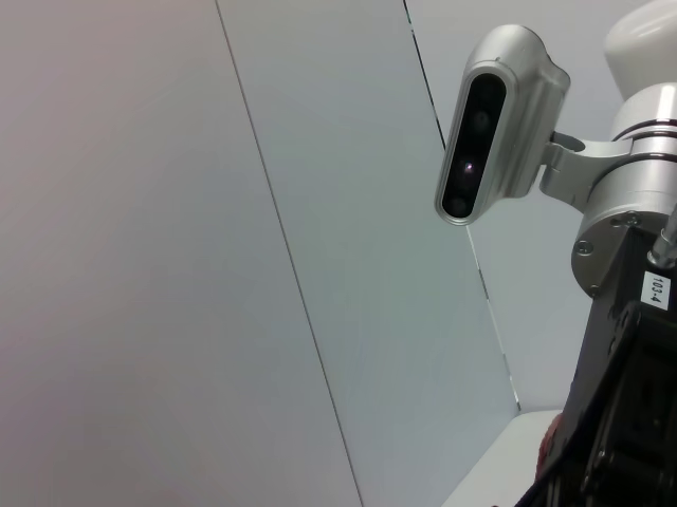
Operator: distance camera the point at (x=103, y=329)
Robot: about 45.6 cm
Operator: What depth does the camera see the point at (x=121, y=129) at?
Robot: about 49.3 cm
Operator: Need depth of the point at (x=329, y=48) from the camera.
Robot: about 73.8 cm
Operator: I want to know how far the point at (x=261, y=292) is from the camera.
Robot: about 58.9 cm
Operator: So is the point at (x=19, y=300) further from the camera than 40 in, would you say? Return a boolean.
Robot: false
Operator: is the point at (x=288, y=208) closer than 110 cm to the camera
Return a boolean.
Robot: true
